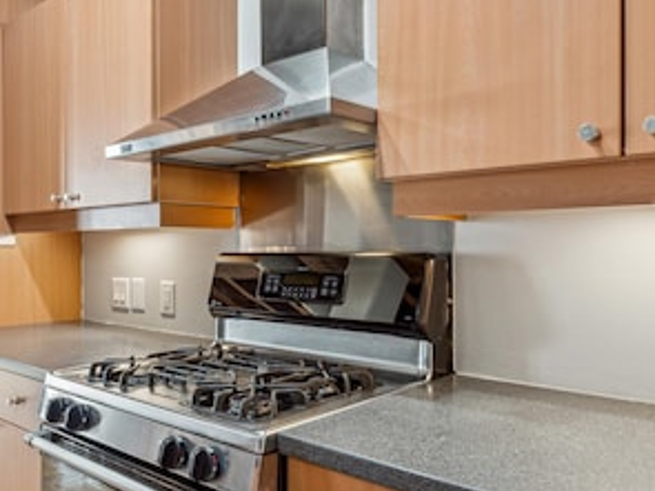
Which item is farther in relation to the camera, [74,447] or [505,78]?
[74,447]

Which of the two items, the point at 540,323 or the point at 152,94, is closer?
the point at 540,323

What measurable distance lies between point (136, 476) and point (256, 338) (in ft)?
2.36

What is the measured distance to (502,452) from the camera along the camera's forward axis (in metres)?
1.03

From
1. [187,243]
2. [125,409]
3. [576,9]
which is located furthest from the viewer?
[187,243]

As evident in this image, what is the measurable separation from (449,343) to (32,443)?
109 cm

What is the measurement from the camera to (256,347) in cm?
196

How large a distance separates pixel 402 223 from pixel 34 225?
5.05 feet

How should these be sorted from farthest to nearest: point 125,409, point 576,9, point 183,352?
point 183,352 → point 125,409 → point 576,9

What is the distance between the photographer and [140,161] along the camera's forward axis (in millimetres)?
1871

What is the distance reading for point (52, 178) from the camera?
2.25 meters

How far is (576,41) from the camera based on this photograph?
1.12 m

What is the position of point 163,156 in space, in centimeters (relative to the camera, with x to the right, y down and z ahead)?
(-46, -24, 178)

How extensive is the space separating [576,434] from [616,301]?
0.37 m

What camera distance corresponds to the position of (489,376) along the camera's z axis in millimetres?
1559

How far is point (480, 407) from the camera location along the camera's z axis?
131cm

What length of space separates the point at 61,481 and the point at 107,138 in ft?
3.44

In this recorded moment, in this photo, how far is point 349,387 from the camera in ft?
4.70

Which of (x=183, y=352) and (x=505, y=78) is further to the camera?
(x=183, y=352)

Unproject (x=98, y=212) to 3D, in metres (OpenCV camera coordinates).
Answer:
(-0.77, -0.11, 2.13)

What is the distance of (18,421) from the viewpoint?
1.77m

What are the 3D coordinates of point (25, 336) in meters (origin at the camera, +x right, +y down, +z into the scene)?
(-1.11, 0.34, 2.28)

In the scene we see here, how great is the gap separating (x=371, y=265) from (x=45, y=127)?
136 centimetres
